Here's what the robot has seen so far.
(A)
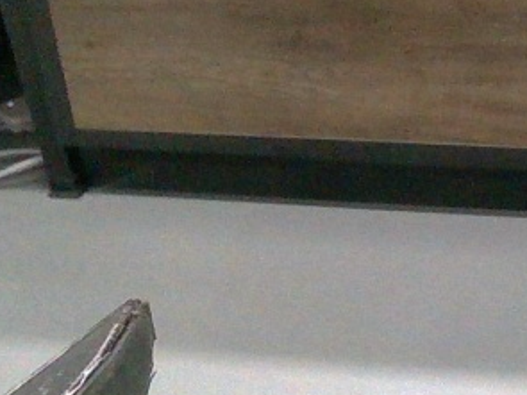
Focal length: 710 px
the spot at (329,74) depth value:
912 millimeters
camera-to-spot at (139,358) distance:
102 millimeters
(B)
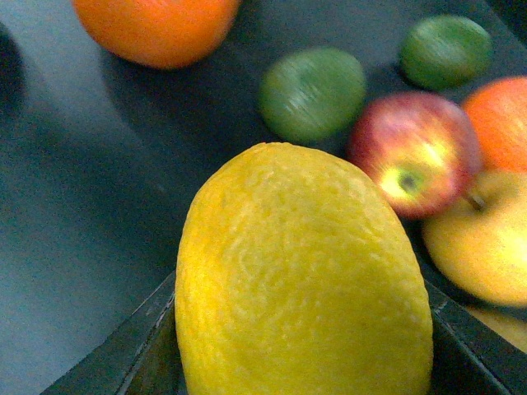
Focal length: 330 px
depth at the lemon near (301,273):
63 millimeters
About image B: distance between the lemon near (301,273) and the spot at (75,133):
168 millimeters
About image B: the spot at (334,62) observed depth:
189 millimeters
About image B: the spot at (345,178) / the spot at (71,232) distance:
149 millimeters
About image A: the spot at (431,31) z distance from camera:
841 millimeters
